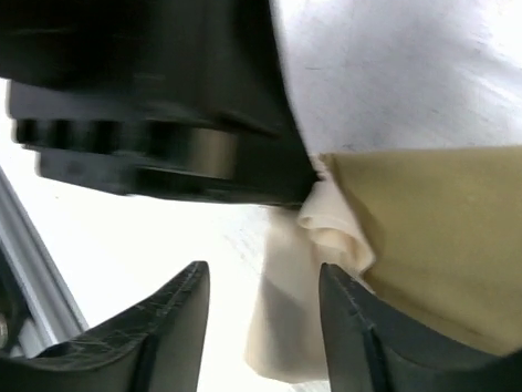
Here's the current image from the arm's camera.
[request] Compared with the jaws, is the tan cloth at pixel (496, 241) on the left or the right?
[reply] right
